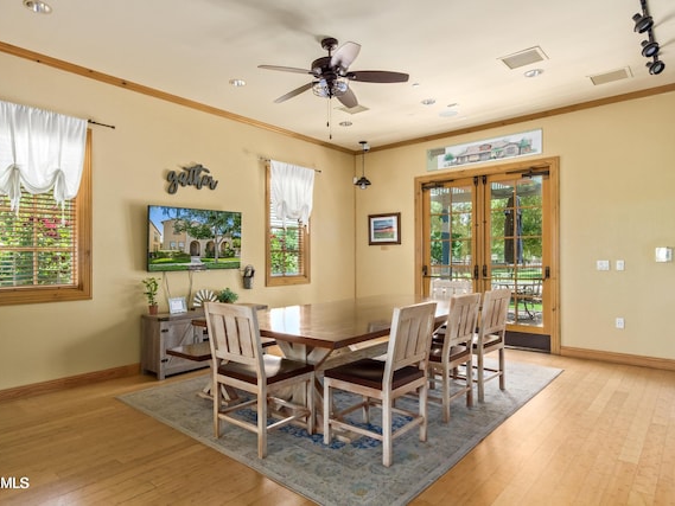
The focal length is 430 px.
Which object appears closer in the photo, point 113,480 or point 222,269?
point 113,480

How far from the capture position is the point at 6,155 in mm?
3496

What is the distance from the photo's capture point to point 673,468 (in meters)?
2.56

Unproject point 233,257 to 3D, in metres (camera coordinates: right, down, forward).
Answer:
(-1.31, 0.06, 5.35)

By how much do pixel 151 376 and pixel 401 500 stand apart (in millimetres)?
3116

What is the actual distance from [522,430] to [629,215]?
3217mm

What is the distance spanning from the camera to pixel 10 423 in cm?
310

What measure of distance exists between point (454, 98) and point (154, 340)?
166 inches

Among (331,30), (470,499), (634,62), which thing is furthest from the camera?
(634,62)

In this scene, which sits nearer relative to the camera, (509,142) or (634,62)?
(634,62)

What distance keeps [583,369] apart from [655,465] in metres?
2.28

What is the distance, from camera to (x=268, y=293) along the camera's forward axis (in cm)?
587

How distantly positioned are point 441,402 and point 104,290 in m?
3.34

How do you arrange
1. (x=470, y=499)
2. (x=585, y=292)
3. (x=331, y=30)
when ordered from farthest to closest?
1. (x=585, y=292)
2. (x=331, y=30)
3. (x=470, y=499)

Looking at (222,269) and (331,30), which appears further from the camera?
(222,269)

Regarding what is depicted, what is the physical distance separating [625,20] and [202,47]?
3398 mm

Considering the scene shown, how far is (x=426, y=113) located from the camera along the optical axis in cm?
548

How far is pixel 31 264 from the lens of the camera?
376cm

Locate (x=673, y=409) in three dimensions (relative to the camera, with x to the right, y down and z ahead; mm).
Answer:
(2684, 1254, 3526)

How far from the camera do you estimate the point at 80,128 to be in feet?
13.0

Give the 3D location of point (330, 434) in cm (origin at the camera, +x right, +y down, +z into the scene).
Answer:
(-5, 118, 279)

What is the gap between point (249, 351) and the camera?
8.49ft

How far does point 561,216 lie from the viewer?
541cm
